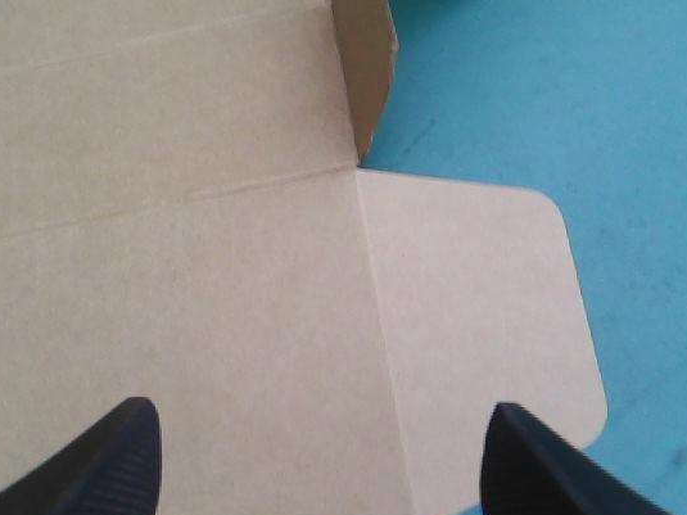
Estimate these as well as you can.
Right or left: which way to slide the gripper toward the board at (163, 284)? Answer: Left.
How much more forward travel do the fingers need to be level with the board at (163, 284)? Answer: 8.4 inches.
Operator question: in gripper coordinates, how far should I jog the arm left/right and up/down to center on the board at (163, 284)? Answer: Left: 3.3 inches, down: 2.0 inches.
